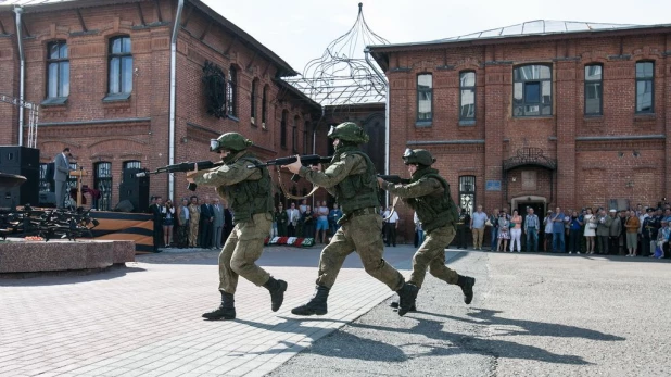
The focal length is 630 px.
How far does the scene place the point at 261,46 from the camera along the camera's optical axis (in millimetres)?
26016

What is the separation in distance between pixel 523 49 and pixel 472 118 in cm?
336

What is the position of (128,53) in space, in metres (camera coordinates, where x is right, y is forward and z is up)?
(-6.92, 21.02, 4.51)

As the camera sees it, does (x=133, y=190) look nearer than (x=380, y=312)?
No

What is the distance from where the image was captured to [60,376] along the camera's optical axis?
163 inches

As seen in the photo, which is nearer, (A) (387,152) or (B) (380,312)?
(B) (380,312)

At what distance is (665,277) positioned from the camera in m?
12.6

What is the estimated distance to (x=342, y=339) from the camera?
5.48 meters

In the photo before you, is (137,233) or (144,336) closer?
(144,336)

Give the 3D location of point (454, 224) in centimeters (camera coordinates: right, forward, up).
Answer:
(140, 741, -42)

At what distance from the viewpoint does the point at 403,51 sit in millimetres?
26203

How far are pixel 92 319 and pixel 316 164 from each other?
2792mm

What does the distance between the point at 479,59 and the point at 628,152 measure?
268 inches

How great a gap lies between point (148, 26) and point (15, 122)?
6104 mm

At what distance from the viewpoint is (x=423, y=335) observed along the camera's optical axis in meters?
5.82

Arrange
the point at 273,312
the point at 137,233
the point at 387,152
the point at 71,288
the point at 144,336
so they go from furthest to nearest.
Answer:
the point at 387,152 → the point at 137,233 → the point at 71,288 → the point at 273,312 → the point at 144,336

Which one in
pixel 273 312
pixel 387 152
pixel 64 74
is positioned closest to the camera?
pixel 273 312

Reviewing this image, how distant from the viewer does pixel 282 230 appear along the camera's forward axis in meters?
25.1

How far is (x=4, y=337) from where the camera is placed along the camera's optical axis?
5430 millimetres

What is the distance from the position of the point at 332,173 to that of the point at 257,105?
71.5ft

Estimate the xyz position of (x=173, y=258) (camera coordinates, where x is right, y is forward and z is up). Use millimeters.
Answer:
(-4036, 15617, -1728)

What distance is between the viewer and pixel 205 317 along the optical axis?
641 cm

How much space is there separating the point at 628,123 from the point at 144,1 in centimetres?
1826
